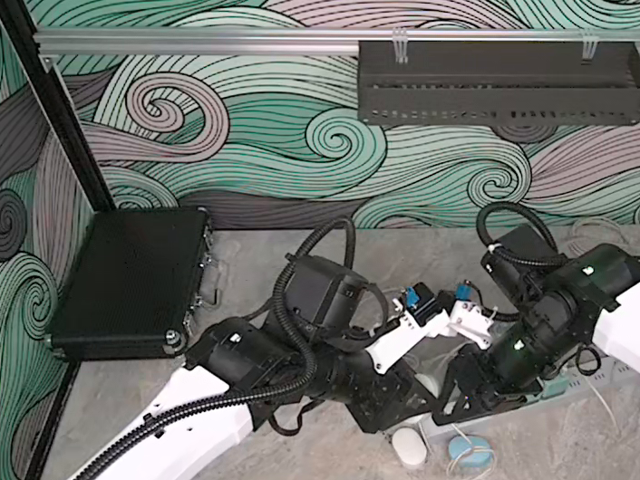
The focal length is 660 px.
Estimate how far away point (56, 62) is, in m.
1.01
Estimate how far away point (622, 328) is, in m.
0.54
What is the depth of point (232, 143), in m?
1.13
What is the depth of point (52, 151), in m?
1.07
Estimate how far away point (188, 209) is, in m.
1.21
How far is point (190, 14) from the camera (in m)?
0.96
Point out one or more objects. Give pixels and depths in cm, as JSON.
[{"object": "black carbon-pattern briefcase", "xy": [133, 281], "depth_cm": 109.0}, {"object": "white earbud case", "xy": [409, 446], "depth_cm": 93.4}]
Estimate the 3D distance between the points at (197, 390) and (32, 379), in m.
0.65
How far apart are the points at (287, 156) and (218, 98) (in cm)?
15.4
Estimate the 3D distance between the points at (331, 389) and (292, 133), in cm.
63.1
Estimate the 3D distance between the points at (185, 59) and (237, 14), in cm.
12.7
